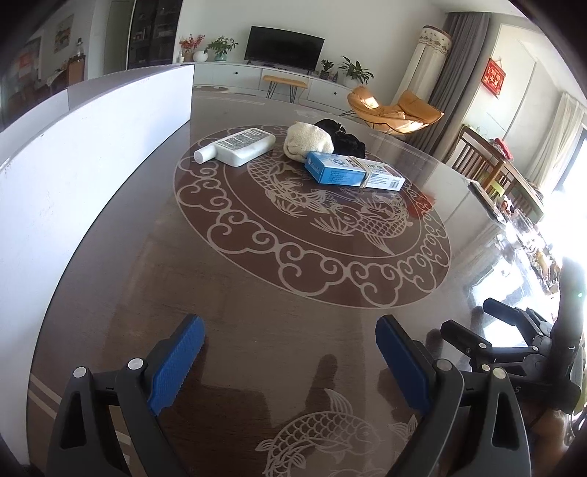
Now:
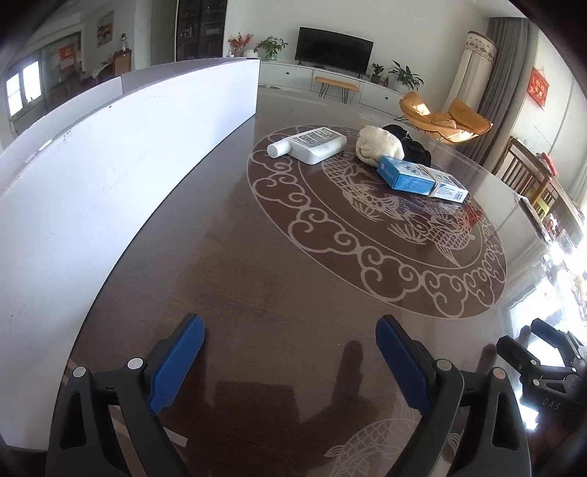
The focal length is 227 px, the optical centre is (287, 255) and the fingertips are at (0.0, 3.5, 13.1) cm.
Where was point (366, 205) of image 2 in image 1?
[289, 202]
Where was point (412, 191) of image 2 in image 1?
[340, 184]
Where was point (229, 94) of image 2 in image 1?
[160, 104]
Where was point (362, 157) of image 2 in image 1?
[290, 155]
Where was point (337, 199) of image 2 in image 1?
[259, 199]
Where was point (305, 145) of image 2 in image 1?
[230, 148]
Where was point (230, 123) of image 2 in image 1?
[163, 131]
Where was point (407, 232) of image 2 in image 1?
[332, 225]
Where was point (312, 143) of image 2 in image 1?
[238, 145]
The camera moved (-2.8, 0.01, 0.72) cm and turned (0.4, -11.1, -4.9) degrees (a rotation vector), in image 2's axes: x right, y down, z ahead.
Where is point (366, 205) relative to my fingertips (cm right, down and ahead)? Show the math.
In image 1: (289, 202)
Lens distortion: too large to triangulate
Estimated depth ≈ 20.5 cm
Right of the camera ≈ 7.6 cm
Down from the camera ≈ -4.7 cm
From the fingertips = (right, down, depth) − fingertips = (7.6, -4.7, 20.5) − (0.0, 3.5, 13.1) = (7.6, -8.2, 7.4) cm
Between the fingers? no
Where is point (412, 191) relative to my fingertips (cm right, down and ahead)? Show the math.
In image 1: (340, 184)
Lens distortion: too large to triangulate
Estimated depth ≈ 22.6 cm
Right of the camera ≈ 14.4 cm
Down from the camera ≈ -7.3 cm
From the fingertips = (right, down, depth) − fingertips = (14.4, -7.3, 22.6) − (0.0, 3.5, 13.1) = (14.4, -10.8, 9.5) cm
Between the fingers? no
